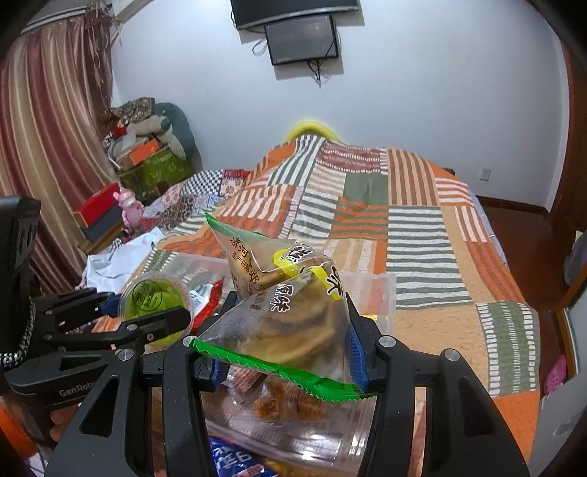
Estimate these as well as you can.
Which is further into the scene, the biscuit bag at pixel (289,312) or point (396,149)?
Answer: point (396,149)
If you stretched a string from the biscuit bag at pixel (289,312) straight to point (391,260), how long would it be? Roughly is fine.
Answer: 31 cm
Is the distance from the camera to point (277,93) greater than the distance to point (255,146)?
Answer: no
